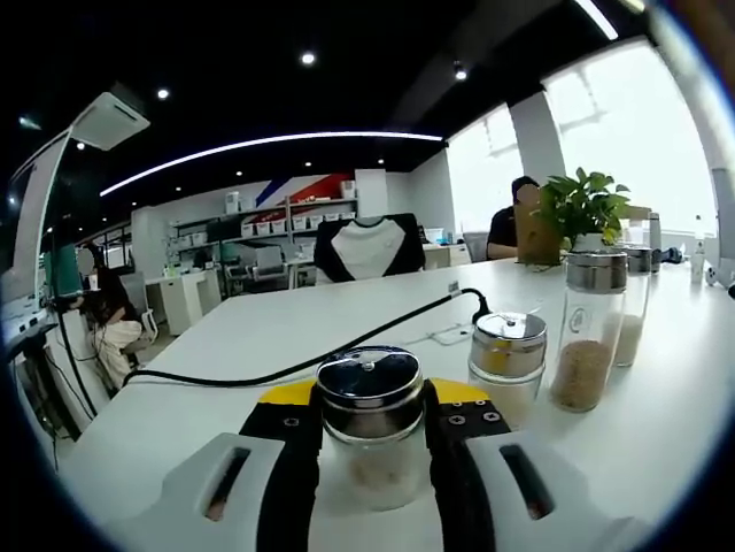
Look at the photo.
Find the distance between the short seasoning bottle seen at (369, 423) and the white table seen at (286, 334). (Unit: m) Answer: Somewhere around 0.34 metres.
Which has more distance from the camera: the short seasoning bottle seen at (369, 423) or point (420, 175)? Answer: Point (420, 175) is farther.
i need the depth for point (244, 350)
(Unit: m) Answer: Estimated at 0.32 metres.
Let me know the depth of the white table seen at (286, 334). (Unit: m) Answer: I'd say 0.38 metres.
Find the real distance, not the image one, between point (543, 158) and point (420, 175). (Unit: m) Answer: They're about 3.17 metres apart.
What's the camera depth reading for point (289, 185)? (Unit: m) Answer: Somewhere near 4.67 metres.
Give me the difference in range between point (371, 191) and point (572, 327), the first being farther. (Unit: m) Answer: Point (371, 191) sits 4.86 metres further back.
